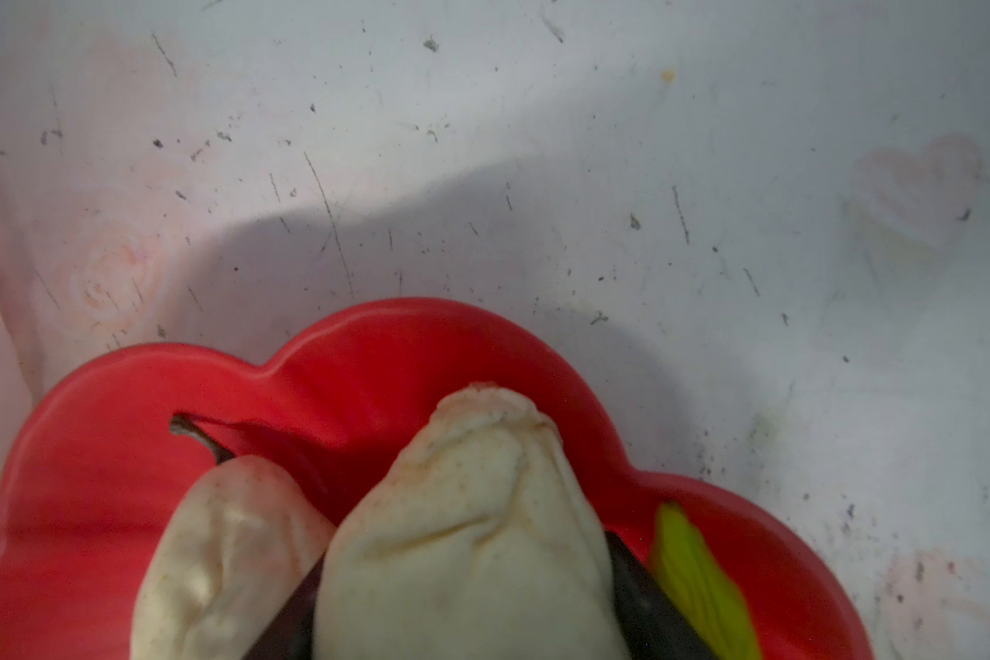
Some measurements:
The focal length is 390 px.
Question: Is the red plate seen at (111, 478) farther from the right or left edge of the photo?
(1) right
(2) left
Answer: (1)

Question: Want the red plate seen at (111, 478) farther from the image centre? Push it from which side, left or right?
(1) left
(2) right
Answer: (2)

